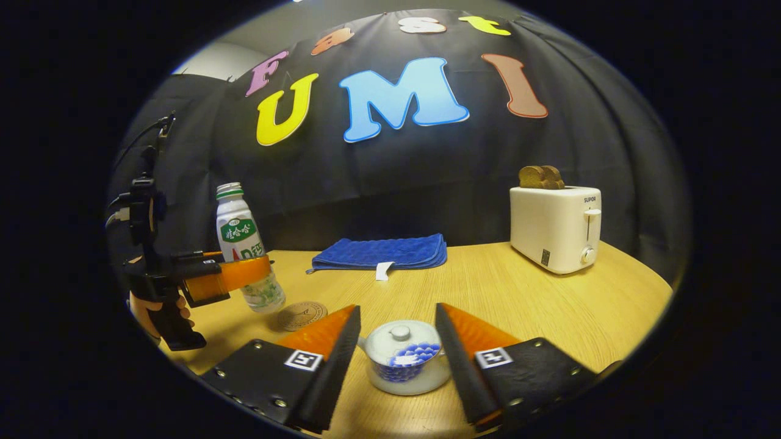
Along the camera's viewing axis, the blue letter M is 16.3 inches out.
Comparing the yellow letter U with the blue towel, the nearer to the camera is the blue towel.
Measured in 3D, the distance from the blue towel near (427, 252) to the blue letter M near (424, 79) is 21.9 inches.
